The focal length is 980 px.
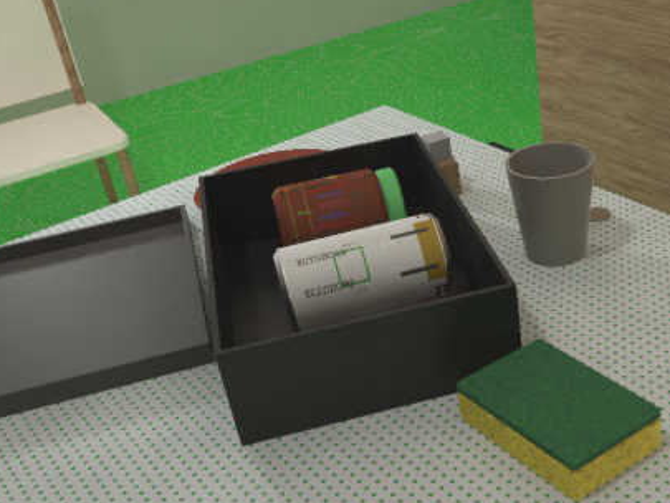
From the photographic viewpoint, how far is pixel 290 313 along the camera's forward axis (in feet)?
2.301

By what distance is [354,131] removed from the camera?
114.5cm

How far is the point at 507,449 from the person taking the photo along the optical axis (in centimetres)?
60.5

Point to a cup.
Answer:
[553,199]

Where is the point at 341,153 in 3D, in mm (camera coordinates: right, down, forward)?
(7, -89, 902)

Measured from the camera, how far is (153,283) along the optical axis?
2.919 feet

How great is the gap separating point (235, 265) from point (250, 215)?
0.169 ft

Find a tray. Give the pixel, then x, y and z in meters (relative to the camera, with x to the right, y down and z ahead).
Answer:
(22, 331), at (-0.258, 0.068, 0.853)

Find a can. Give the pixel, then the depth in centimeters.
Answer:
[364,272], 69.8 centimeters

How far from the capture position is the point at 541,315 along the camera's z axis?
2.429ft

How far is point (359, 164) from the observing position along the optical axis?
910 mm

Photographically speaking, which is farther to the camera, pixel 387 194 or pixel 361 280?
pixel 387 194

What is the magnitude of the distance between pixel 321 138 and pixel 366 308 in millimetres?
469

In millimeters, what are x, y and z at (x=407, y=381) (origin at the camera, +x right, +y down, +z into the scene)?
(49, 88, 663)

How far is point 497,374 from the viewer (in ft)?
2.078

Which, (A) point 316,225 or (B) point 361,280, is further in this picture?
(A) point 316,225

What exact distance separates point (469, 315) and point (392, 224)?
107 mm

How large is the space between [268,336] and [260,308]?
4.6 cm

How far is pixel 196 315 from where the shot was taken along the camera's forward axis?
0.827 meters

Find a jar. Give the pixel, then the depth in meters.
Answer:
[338,204], 0.816 meters
